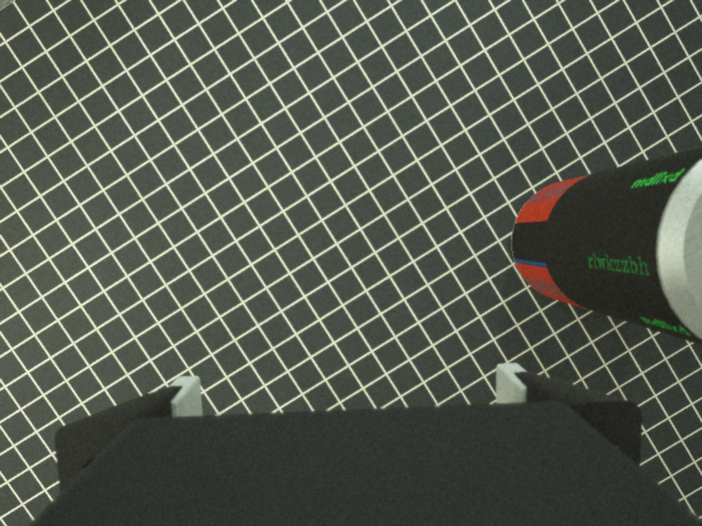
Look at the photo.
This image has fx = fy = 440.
What distance separates the surface at (396,135) from the camera (cm)? Just the number.
24.0
Please identify which of the surface at (388,300) and the can at (621,243) is nearest the camera.
can at (621,243)
Can you tell me whether the surface at (624,71) or the surface at (590,276) is closer to the camera?
surface at (590,276)
